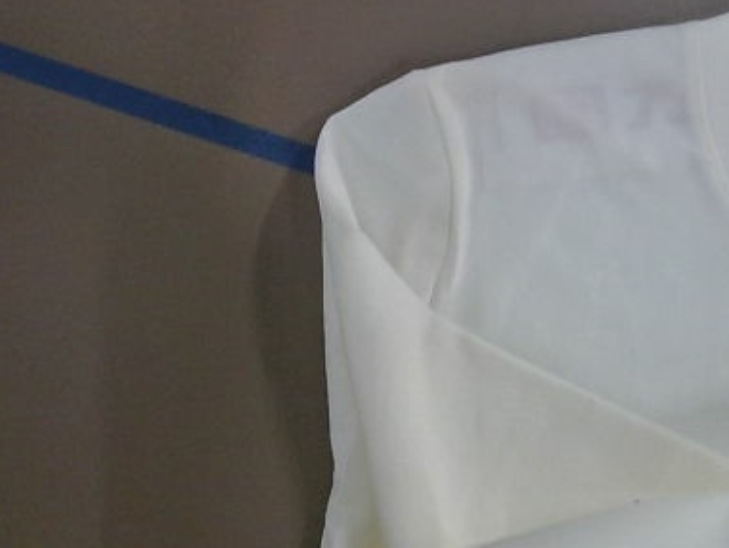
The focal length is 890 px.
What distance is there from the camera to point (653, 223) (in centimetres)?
33.2

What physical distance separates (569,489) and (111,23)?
0.768ft

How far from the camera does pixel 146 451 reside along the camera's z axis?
1.018ft

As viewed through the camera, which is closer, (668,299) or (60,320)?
(60,320)

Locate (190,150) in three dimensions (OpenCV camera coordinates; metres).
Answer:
(-0.062, -0.044, 0.317)

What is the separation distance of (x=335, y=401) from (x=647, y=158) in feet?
0.48

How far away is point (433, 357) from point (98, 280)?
4.74 inches

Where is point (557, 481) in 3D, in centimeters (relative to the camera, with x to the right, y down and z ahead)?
(6.9, 7.4, 32.3)

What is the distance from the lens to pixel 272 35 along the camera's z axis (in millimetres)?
323

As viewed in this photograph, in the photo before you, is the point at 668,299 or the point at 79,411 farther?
the point at 668,299

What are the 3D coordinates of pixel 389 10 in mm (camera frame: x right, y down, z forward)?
(9, -98, 327)

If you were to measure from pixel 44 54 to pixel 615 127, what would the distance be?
21.0 cm

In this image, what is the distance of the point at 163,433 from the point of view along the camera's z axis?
12.25 inches

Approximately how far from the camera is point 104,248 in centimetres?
31.3

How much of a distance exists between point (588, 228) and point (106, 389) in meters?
0.18

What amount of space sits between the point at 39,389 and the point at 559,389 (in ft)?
0.60

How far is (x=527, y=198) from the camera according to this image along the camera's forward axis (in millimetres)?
328

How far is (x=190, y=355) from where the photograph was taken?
0.31m

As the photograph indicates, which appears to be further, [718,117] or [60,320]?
[718,117]

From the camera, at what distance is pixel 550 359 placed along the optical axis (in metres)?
0.33

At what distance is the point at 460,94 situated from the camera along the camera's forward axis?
0.33 m
